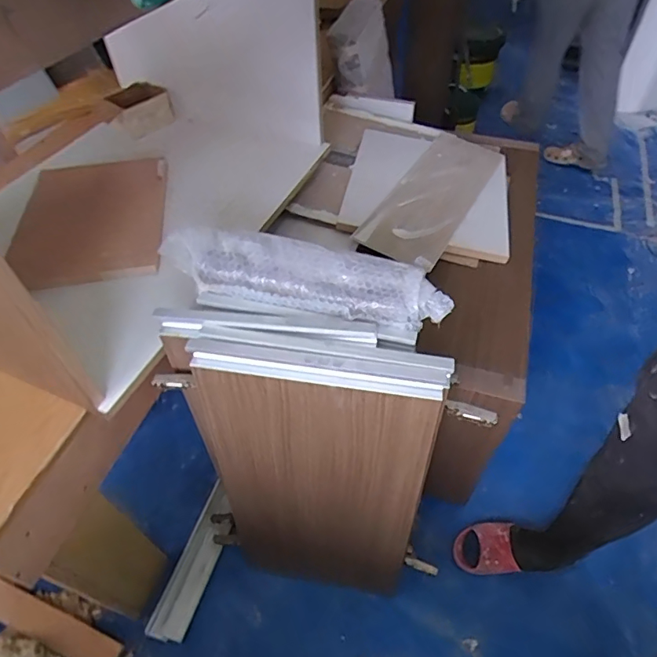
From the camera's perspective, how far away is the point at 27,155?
4.286 feet

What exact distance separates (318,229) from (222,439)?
50.5cm

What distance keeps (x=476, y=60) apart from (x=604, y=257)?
1175 mm

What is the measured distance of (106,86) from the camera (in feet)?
4.345

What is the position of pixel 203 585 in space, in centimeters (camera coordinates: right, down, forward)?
(-28.7, 59.2, 112.2)

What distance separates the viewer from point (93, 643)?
1.047 meters

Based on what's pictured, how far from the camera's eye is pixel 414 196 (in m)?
1.140

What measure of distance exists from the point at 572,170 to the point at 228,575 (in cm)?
206.9

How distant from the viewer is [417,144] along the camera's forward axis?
50.37 inches

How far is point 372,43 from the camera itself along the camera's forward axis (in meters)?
1.403

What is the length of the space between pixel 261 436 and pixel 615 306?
1.434 metres

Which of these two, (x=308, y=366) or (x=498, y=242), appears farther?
(x=498, y=242)

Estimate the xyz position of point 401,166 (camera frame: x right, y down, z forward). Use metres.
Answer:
(0.187, -0.415, 1.220)

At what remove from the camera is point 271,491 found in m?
0.895

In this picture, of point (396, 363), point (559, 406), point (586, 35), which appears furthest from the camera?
point (586, 35)

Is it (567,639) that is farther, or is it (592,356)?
(592,356)

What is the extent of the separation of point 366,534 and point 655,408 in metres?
0.552

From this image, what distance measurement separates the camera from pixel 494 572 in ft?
3.616

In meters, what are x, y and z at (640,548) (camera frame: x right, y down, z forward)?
(0.745, 0.523, 1.142)

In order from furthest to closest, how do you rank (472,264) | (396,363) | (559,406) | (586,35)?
(586,35), (559,406), (472,264), (396,363)

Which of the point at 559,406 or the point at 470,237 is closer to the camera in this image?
the point at 470,237

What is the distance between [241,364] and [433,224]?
2.039 feet

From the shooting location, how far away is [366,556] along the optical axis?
1005mm
